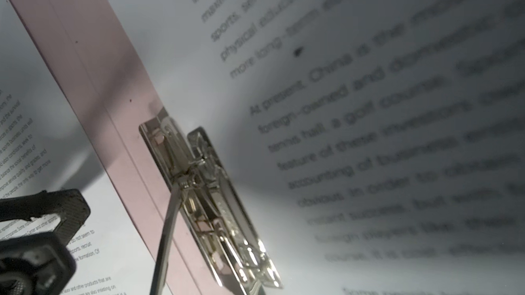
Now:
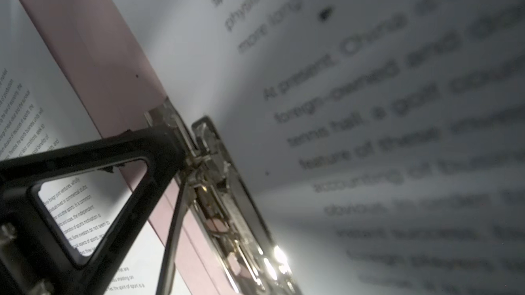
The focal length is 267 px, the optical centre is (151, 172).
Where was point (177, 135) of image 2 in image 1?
moved
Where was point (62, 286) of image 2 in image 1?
moved
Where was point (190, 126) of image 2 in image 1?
moved
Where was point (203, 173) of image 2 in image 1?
moved
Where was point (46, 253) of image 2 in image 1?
moved
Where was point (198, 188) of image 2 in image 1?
moved
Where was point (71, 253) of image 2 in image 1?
moved
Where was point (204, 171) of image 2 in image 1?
moved
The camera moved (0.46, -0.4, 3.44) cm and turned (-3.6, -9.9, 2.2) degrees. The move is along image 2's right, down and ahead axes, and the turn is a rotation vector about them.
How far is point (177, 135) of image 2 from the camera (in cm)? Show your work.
Match in image 1: it moved, so can't triangulate
Depth ≈ 10.5 cm
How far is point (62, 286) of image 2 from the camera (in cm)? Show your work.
Match in image 1: it moved, so can't triangulate
Depth ≈ 9.0 cm
